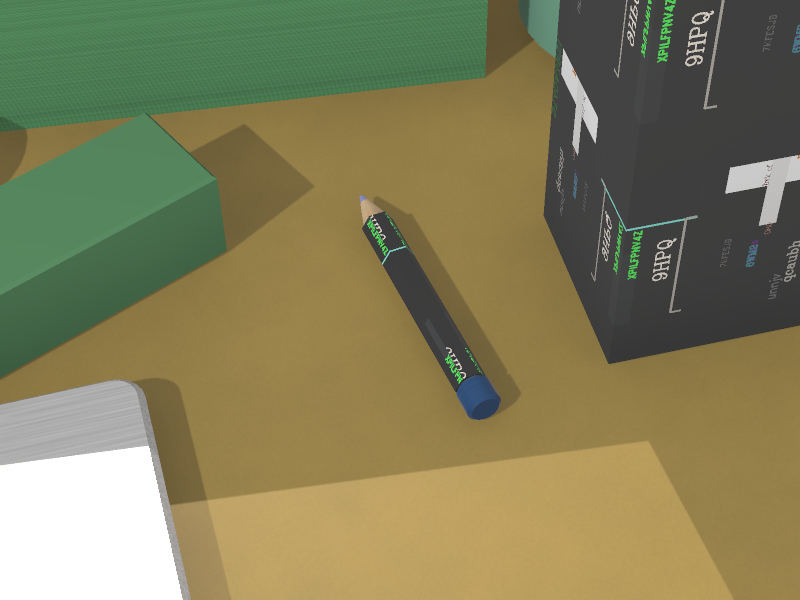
From the viewpoint of this photo, the spot at pixel (x=38, y=111) is 52 cm away.
Seen from the camera, the pencil near (x=429, y=314) lies at a depth of 46 cm.
The spot at pixel (x=24, y=532) has a depth from the camera of 41 cm.
Relative to the camera, the spot at pixel (x=577, y=322) sits at a depth of 47 cm.
